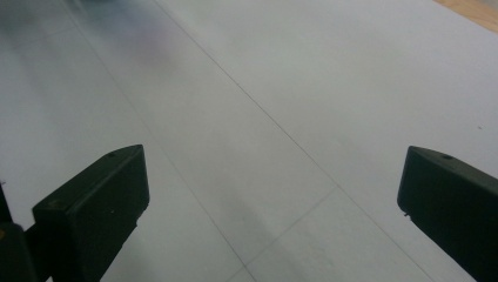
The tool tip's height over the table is 87 mm.
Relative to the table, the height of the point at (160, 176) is 0 mm.
